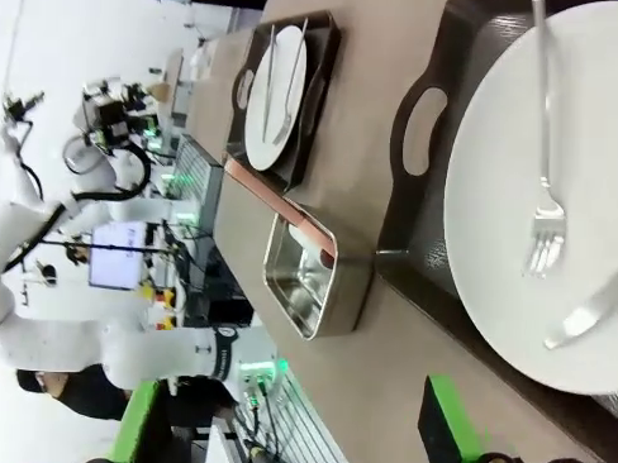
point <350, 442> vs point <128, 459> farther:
point <350, 442>
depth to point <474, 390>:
0.341m
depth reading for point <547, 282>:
0.284m
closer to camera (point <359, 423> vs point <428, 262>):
point <428, 262>
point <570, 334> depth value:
0.257m
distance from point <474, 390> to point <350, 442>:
0.205m
